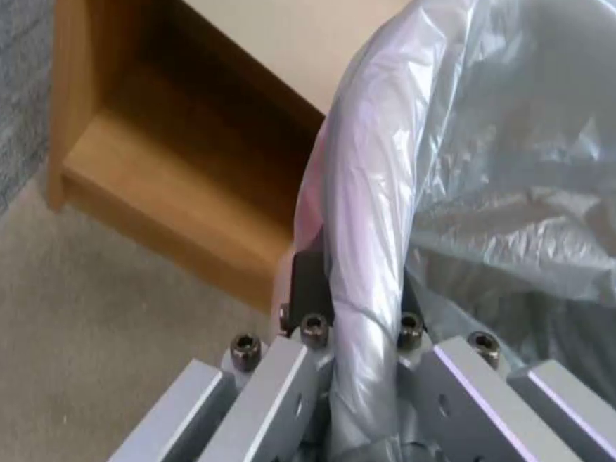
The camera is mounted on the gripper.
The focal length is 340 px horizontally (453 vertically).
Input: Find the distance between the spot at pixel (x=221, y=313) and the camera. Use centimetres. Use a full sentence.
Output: The camera is separated from the spot at pixel (x=221, y=313) by 47.6 centimetres.
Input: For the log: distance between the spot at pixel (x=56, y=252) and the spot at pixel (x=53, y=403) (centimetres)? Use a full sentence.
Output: Going straight from the spot at pixel (x=56, y=252) to the spot at pixel (x=53, y=403) covers 13.0 centimetres.
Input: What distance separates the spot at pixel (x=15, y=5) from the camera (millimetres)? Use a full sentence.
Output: The camera is separated from the spot at pixel (x=15, y=5) by 508 millimetres.
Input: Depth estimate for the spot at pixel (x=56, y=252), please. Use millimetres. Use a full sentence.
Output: The distance from the camera to the spot at pixel (x=56, y=252) is 397 millimetres.
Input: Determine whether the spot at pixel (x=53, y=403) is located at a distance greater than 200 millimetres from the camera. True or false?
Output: True.
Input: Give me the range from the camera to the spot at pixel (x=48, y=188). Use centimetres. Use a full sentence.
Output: The z-distance from the camera to the spot at pixel (x=48, y=188) is 39.7 centimetres.
